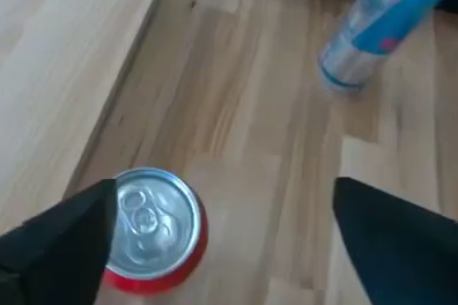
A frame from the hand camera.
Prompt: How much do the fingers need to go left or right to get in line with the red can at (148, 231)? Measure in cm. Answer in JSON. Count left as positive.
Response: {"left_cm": 3.2}

